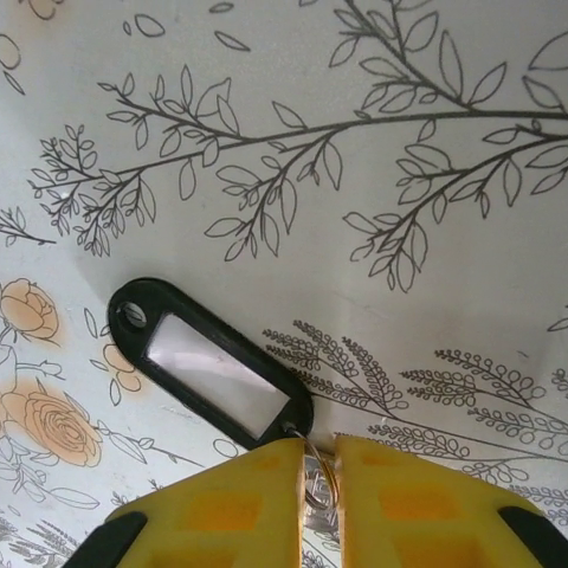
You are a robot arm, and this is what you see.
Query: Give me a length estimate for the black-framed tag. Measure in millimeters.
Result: close to 46mm
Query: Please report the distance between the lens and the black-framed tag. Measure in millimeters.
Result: 96mm, roughly.
